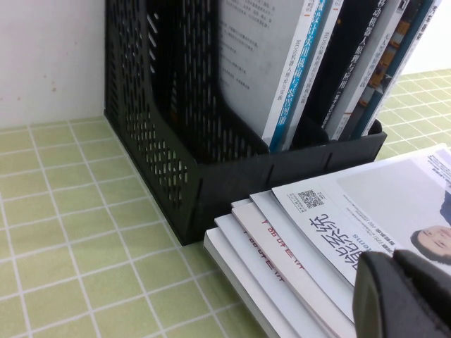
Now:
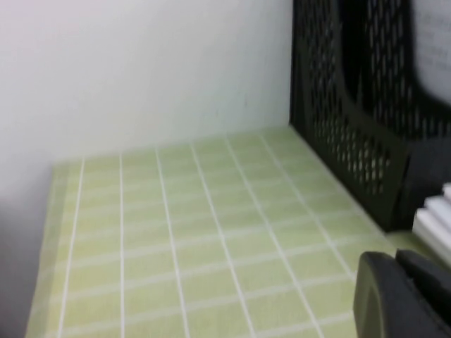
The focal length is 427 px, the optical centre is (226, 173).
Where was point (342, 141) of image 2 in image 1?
[149, 148]
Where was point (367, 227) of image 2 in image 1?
[169, 237]
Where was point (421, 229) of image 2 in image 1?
[210, 245]
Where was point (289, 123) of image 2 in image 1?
[104, 113]
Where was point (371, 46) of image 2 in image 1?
[183, 47]
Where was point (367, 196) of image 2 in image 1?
[170, 207]
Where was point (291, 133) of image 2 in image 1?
[105, 125]
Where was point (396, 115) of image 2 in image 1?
[204, 120]
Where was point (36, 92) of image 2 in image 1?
out of view
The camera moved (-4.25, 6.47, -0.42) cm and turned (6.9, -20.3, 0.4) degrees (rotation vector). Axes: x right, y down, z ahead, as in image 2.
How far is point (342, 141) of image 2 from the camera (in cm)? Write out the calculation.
Match in image 1: (149, 148)
Lens distortion: small
Corrected for the turn = (149, 148) rotated by (-6.9, 20.3, -0.4) degrees = (302, 200)
Shift in y = 200 - 141 = 59 px
Pixels from centre = 200 - 173 = 27 px
Depth = (focal length * move down - pixels from centre * move ahead) / shift = (427 * 6.47 - 27 * (-0.42)) / 59 = (2762.69 - (-11.34)) / 59 = 2774.03 / 59 = 47.0 cm
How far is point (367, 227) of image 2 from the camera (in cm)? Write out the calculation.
Match in image 1: (169, 237)
Lens distortion: small
Corrected for the turn = (169, 237) rotated by (-6.9, 20.3, -0.4) degrees = (324, 293)
Shift in y = 293 - 227 = 66 px
Pixels from centre = 293 - 173 = 120 px
Depth = (focal length * move down - pixels from centre * move ahead) / shift = (427 * 6.47 - 120 * (-0.42)) / 66 = (2762.69 - (-50.4)) / 66 = 2813.09 / 66 = 42.6 cm
